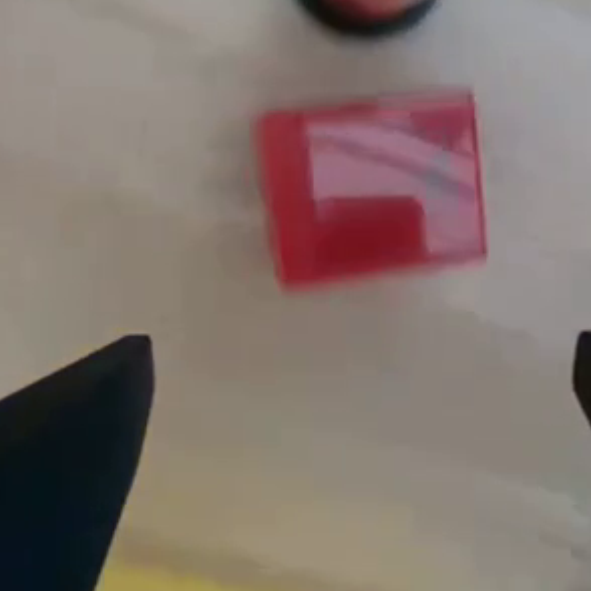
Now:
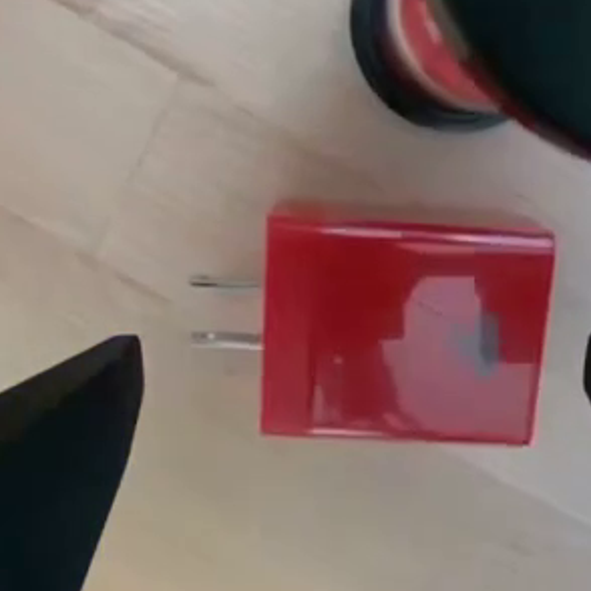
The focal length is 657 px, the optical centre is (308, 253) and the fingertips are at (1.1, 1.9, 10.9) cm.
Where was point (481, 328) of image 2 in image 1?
[434, 171]
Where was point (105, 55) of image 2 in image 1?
[99, 25]
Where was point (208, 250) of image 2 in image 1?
[210, 168]
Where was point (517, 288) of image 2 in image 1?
[453, 134]
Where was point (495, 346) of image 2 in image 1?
[446, 183]
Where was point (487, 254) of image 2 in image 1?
[424, 112]
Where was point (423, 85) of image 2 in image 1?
out of view
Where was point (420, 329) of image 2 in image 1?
[390, 180]
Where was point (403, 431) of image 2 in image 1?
[393, 264]
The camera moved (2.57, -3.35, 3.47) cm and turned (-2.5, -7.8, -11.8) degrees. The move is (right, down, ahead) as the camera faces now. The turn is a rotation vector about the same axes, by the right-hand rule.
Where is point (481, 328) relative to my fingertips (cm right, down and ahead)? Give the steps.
In image 1: (434, 171)
Lens distortion: small
Without the rotation = (434, 171) rotated by (2.5, 7.8, 11.8) degrees = (548, 176)
Shift in y = 176 − 328 = -152 px
Pixels from centre = 176 − 253 = -77 px
Depth = (focal length × move down − pixels from centre × move ahead) ÷ shift = (657 × (-3.35) − (-77) × 3.47) ÷ (-152) = (-2200.95 − (-267.19)) ÷ (-152) = -1933.76 ÷ (-152) = 12.7 cm
Right of the camera = (x − centre x) × depth ÷ focal length = (481 − 308) × 12.7 ÷ 657 = 3.3 cm
Down from the camera = (y − centre y) × depth ÷ focal length = (328 − 253) × 12.7 ÷ 657 = 1.4 cm
From the fingertips = (right, down, depth) − fingertips = (3.3, 1.4, 12.7) − (1.1, 1.9, 10.9) = (2.2, -0.5, 1.8) cm
Between the fingers? no
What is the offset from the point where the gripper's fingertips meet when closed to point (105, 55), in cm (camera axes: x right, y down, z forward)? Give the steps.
In image 1: (99, 25)
Lens distortion: small
Without the rotation = (99, 25) rotated by (2.5, 7.8, 11.8) degrees = (243, -29)
Shift in x = 243 − 105 = 138 px
Pixels from centre = 243 − 308 = -65 px
Depth = (focal length × move right − pixels from centre × move ahead) ÷ shift = (657 × 2.57 − (-65) × 3.47) ÷ 138 = (1688.49 − (-225.55)) ÷ 138 = 1914.04 ÷ 138 = 13.9 cm
Right of the camera = (x − centre x) × depth ÷ focal length = (105 − 308) × 13.9 ÷ 657 = -4.3 cm
Down from the camera = (y − centre y) × depth ÷ focal length = (55 − 253) × 13.9 ÷ 657 = -4.2 cm
From the fingertips = (right, down, depth) − fingertips = (-4.3, -4.2, 13.9) − (1.1, 1.9, 10.9) = (-5.4, -6.1, 3.0) cm
Between the fingers? no
